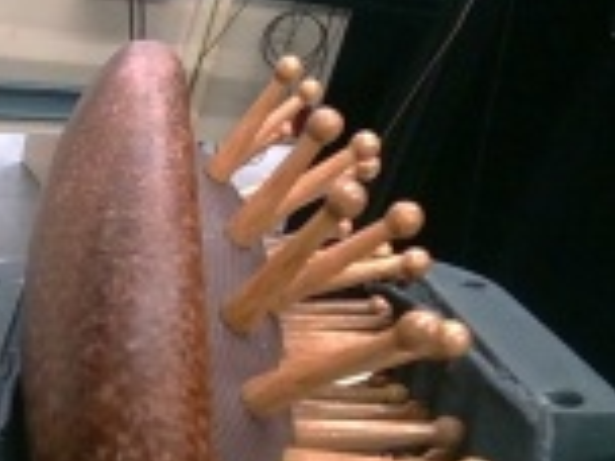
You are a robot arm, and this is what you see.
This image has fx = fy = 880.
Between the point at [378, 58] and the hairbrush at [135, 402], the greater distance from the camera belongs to the point at [378, 58].
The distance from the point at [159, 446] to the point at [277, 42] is 1.55m.
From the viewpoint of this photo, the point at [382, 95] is 1.39m away.
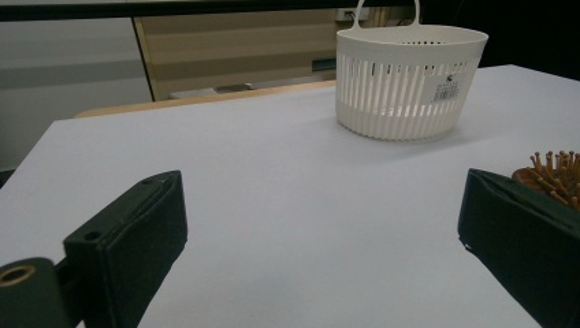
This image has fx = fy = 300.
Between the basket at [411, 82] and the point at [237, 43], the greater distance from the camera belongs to the point at [237, 43].
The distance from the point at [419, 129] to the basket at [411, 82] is 0.06m.
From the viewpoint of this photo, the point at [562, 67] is 1.18m away.
